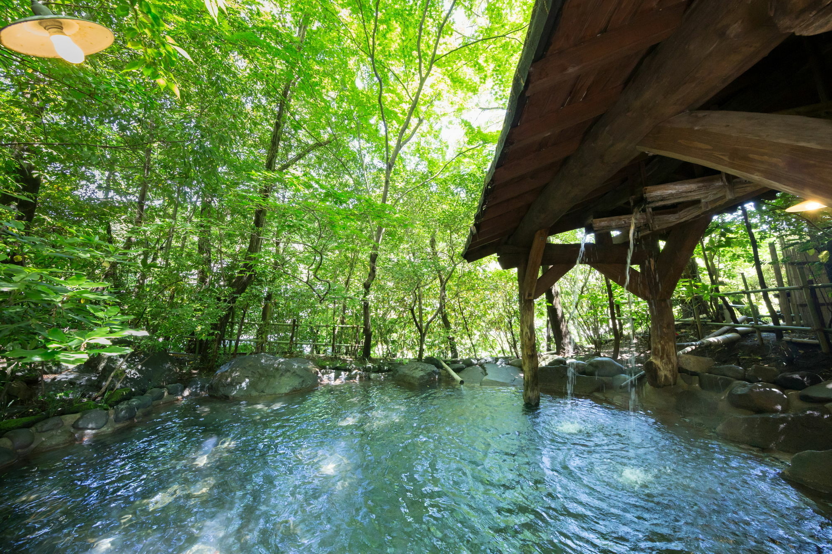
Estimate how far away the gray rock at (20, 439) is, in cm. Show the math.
Endpoints: (3, 437), (32, 432)
Actual size: about 36.8 cm
Size in the image = sqrt((32 - 3)^2 + (437 - 432)^2) = 29 px
Focal length: about 310 px
Distance from the camera = focal length * actual size / size in the image = 310 * 36.8 / 29 = 393.4 cm
